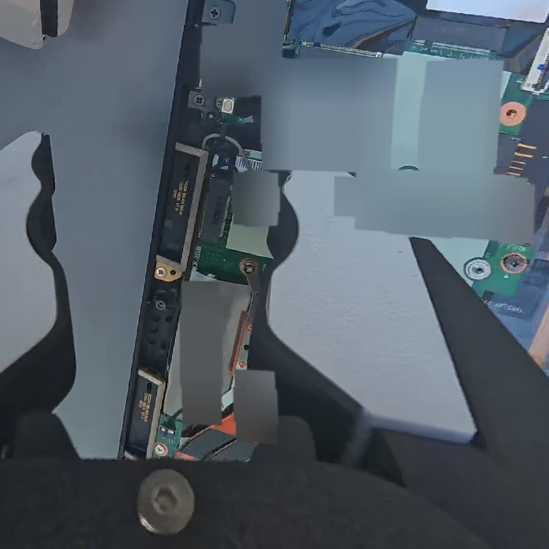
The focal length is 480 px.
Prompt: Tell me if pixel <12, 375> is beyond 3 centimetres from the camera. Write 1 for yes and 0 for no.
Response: 1

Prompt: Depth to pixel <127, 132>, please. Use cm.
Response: 15.6 centimetres

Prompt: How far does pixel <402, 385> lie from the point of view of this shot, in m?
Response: 0.076 metres

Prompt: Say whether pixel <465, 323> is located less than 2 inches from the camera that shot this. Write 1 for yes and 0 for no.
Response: 0

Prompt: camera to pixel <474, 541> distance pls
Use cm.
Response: 6.0 centimetres

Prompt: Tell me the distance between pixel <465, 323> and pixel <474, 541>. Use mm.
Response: 34 millimetres

